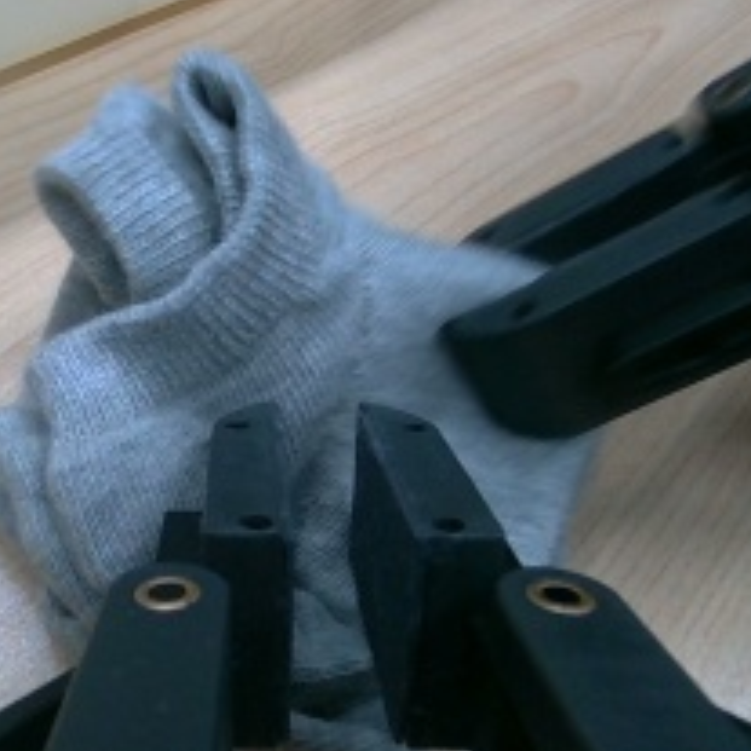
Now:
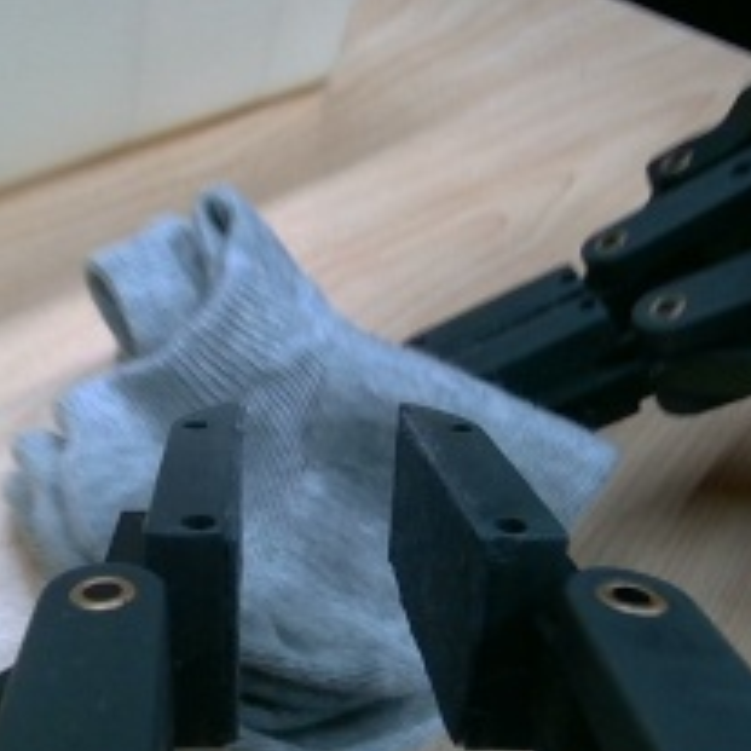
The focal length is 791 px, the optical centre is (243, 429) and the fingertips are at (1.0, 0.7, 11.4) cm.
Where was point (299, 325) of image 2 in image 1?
[329, 238]
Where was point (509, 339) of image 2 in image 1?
[622, 243]
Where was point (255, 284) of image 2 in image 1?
[281, 191]
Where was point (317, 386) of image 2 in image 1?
[360, 312]
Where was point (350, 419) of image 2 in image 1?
[404, 348]
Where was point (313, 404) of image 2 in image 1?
[357, 335]
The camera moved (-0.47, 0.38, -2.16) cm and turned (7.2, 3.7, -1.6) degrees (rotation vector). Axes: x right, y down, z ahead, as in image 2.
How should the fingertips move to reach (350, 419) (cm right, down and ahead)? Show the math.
In image 1: (404, 348)
Lens distortion: small
Corrected for the turn = (404, 348) rotated by (-7.2, -3.7, 1.6) degrees = (352, 452)
Shift in y = 452 - 419 = 33 px
Pixels from centre = 452 - 429 = 23 px
Depth = (focal length * move down - pixels from centre * move ahead) / shift = (791 * 0.38 - 23 * (-2.16)) / 33 = (300.58 - (-49.68)) / 33 = 350.26 / 33 = 10.6 cm
Right of the camera = (x - centre x) * depth / focal length = (350 - 243) * 10.6 / 791 = 1.4 cm
Down from the camera = (y - centre y) * depth / focal length = (419 - 429) * 10.6 / 791 = -0.1 cm
From the fingertips = (right, down, depth) - fingertips = (1.4, -0.1, 10.6) - (1.0, 0.7, 11.4) = (0.4, -0.8, -0.8) cm
Between the fingers? maybe
